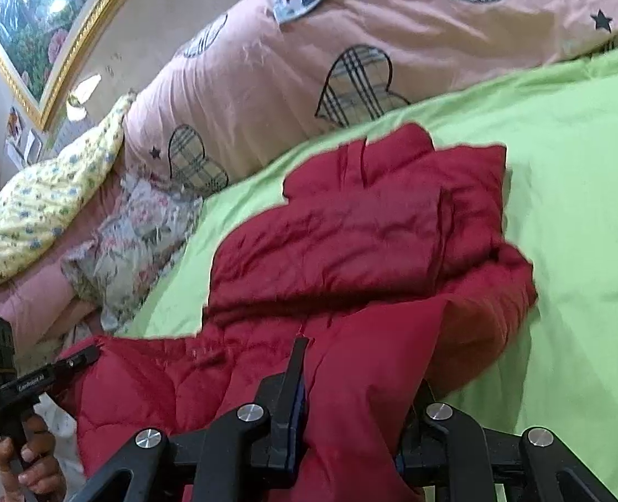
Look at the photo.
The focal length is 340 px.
In this picture, how far from the camera is the spot at pixel column 287, row 214? Roughly 449 millimeters
Please identify which of the spot at pixel column 561, row 384 and the spot at pixel column 541, row 135 is nearest the camera. The spot at pixel column 561, row 384
Which one is closer to the lens, the spot at pixel column 541, row 370 or the spot at pixel column 415, row 427, in this image? The spot at pixel column 415, row 427
Camera distance of the spot at pixel column 146, row 281? Roughly 798 millimeters
Compute the depth of the spot at pixel column 128, row 104 in camera coordinates. Roughly 894 millimeters
What's the length of the vector from the spot at pixel column 541, row 370 to the spot at pixel column 146, row 281? Roughly 837 millimeters
From the spot at pixel column 287, row 214, how far is the spot at pixel column 561, row 384? Roughly 367 millimeters
